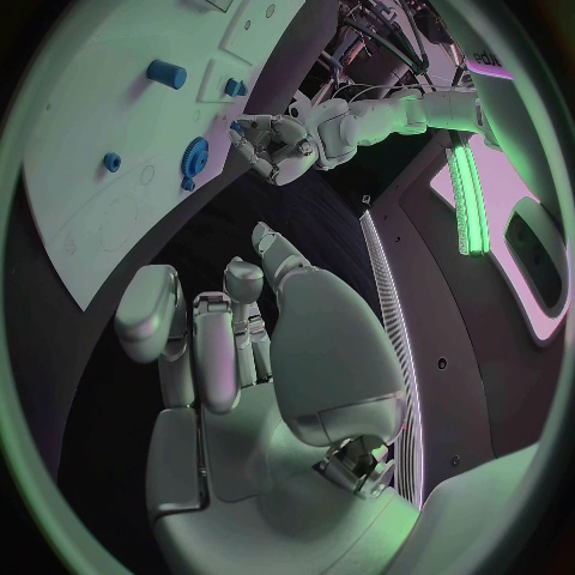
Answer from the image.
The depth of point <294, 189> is 1.51 m.
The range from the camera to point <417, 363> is 1.04 m.
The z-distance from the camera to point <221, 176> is 0.42 m.
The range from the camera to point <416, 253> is 1.45 m.
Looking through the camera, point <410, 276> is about 1.43 m away.
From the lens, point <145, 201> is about 0.17 m away.
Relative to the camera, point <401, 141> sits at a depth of 1.82 m.
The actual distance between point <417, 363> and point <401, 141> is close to 2.69 m.
